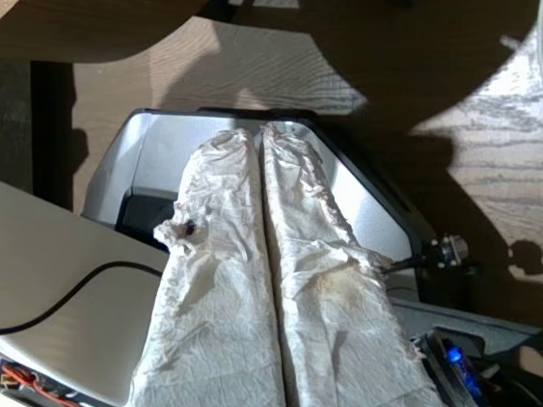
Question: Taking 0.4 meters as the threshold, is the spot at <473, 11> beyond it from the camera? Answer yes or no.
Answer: yes

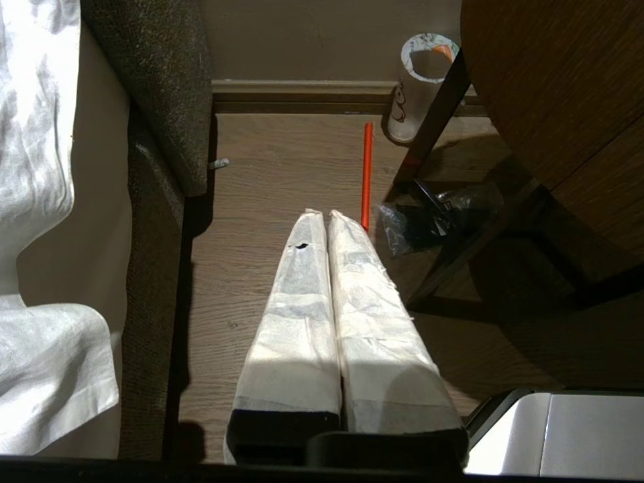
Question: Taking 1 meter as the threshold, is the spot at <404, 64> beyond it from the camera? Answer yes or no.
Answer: no

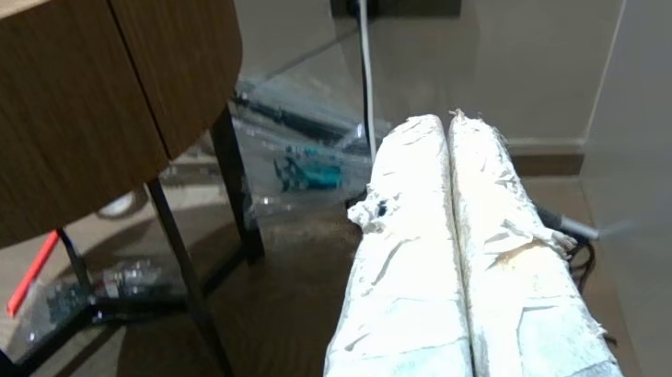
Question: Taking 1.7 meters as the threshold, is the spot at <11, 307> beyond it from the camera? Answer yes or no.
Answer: no

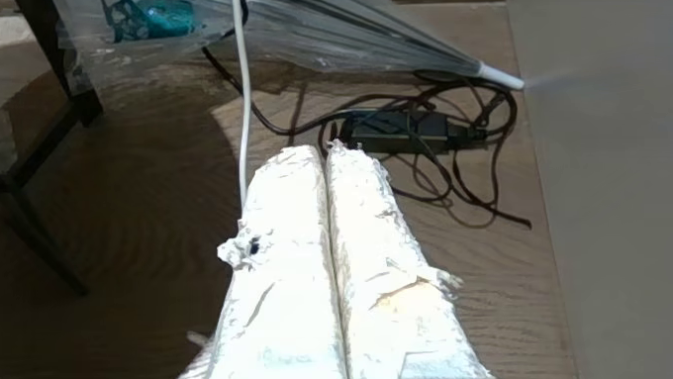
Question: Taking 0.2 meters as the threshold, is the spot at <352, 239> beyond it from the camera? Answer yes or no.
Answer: no

